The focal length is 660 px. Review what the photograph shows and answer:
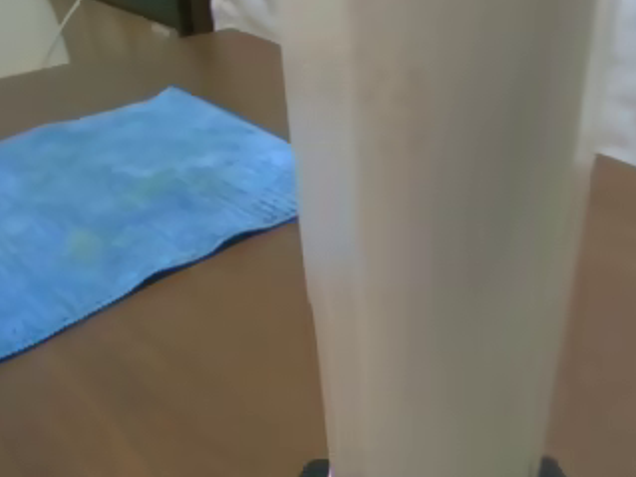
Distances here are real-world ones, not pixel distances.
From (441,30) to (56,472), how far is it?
31.4 cm

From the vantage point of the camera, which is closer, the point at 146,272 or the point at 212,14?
the point at 146,272

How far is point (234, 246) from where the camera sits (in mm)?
456

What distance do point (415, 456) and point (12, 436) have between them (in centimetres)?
31.6

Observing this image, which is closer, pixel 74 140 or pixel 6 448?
pixel 6 448

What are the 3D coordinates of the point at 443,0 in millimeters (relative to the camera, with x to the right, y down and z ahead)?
(9, -16, 45)

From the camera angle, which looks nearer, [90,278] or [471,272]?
[471,272]

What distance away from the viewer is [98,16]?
50.39 inches

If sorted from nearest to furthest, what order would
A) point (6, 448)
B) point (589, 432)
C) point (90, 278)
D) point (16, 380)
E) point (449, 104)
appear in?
point (449, 104), point (589, 432), point (6, 448), point (16, 380), point (90, 278)

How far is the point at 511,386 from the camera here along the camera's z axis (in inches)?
2.36

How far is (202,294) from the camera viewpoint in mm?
413

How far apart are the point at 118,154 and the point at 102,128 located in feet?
0.211

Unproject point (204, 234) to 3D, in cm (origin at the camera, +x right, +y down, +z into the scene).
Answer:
(-7.5, -0.2, 46.7)

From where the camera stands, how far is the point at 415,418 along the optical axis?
0.061 metres

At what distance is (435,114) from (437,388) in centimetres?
2.5

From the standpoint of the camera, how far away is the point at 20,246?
476mm

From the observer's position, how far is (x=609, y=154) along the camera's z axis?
523mm

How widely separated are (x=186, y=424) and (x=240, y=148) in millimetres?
305

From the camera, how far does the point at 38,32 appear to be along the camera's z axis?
1.509 meters

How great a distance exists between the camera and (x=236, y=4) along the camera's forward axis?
90.1 cm

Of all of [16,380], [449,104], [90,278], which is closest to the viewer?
[449,104]

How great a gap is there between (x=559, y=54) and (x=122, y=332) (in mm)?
371

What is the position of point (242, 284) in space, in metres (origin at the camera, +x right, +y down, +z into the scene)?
(-0.045, 0.029, 0.417)
